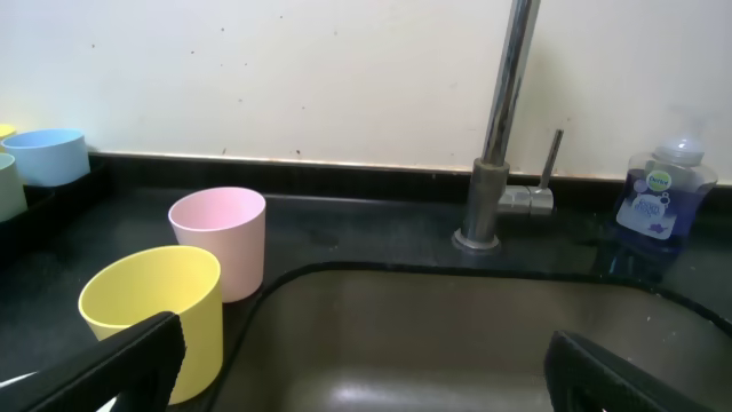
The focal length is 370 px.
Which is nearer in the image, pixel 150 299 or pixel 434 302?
pixel 150 299

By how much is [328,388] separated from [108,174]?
1.277 feet

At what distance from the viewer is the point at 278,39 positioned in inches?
16.77

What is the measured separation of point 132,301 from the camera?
23.8 centimetres

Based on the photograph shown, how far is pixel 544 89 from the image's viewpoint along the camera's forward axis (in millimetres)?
439

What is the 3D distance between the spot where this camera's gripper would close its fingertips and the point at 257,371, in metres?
0.239

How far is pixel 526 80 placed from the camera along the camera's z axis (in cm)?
43.5

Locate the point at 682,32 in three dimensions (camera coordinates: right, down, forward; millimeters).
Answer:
(349, -197, 409)

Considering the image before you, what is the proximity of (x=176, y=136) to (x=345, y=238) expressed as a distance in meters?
0.268

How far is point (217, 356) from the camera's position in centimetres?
23.9

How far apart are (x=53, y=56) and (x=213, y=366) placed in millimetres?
444

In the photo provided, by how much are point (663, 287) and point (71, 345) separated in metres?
0.506

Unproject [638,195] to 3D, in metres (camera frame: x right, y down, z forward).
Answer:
(0.300, -0.017, 0.407)

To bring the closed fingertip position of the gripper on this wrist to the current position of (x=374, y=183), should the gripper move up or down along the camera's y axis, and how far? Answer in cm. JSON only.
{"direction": "up", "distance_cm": 6.3}

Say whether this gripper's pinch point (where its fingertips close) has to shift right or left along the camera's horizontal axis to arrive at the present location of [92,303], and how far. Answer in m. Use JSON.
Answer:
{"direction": "left", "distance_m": 0.154}

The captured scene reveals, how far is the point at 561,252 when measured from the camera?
0.393 meters

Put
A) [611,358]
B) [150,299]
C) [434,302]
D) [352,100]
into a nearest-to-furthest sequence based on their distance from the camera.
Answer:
[611,358] → [150,299] → [434,302] → [352,100]

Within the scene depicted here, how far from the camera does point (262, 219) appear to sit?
0.999 ft

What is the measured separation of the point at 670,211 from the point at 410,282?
28.9cm

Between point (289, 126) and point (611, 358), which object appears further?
point (289, 126)

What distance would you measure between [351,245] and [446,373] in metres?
0.157

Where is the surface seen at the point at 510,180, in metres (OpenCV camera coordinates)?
(0.183, -0.039, 0.472)

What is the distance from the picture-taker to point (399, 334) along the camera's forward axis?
0.376m

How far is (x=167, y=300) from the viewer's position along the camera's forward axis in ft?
0.848

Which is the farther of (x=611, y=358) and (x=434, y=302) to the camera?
(x=434, y=302)

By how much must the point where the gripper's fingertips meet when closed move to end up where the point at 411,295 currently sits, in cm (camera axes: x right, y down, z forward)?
(4.3, 5.3, 26.4)

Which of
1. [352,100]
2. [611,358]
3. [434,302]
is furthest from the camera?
[352,100]
